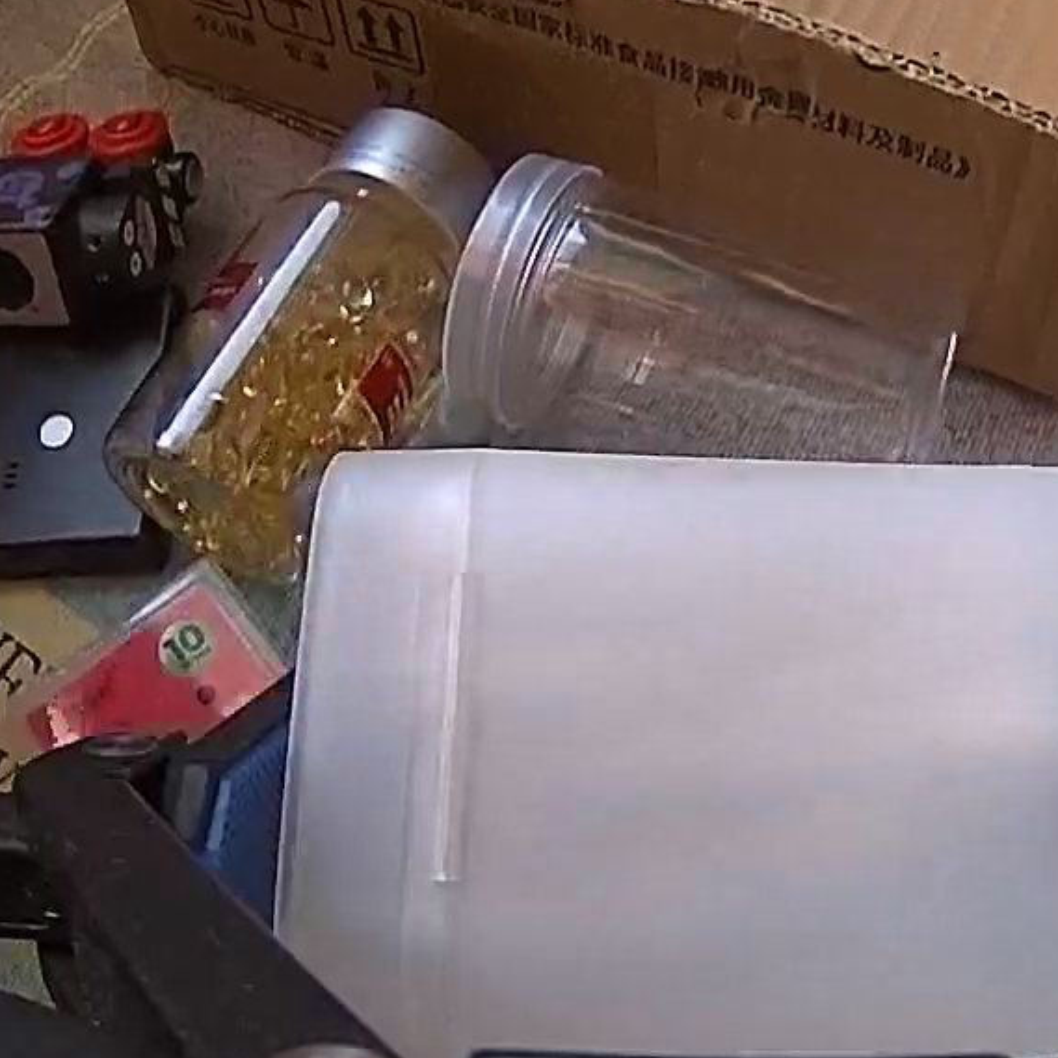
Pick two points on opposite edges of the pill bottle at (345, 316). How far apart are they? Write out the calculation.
Actual size: about 9.9 cm
Edges: (174, 536), (476, 149)
Size in pixels = sqrt((476 - 174)^2 + (536 - 149)^2) = 491 px
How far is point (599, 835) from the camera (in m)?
0.100
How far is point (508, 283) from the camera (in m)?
0.247
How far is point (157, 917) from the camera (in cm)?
6.9
